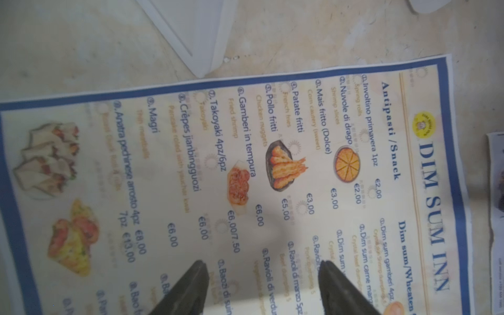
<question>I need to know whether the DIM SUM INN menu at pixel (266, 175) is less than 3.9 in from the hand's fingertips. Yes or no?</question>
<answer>Yes</answer>
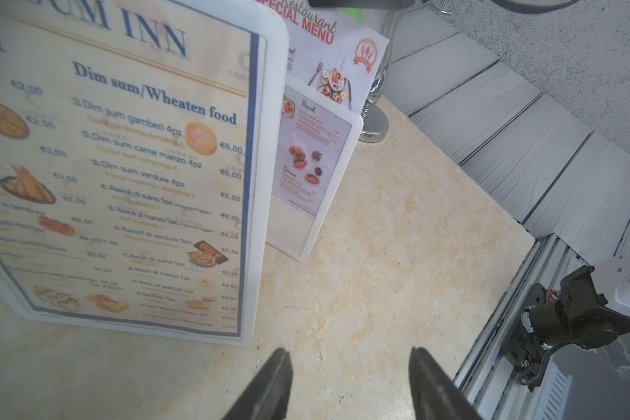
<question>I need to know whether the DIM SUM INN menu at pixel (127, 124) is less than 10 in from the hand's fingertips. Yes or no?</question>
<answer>Yes</answer>
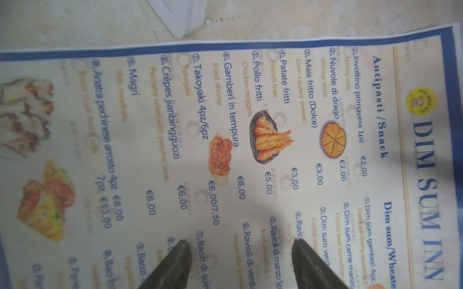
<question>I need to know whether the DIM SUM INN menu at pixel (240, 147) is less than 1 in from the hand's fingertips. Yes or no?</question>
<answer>No</answer>
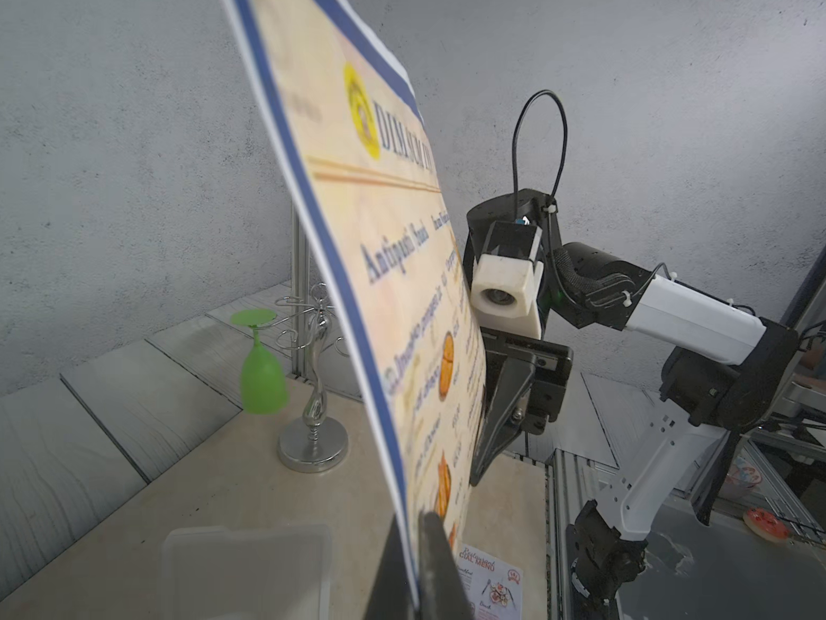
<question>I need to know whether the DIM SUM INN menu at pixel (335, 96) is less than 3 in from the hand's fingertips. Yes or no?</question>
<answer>No</answer>
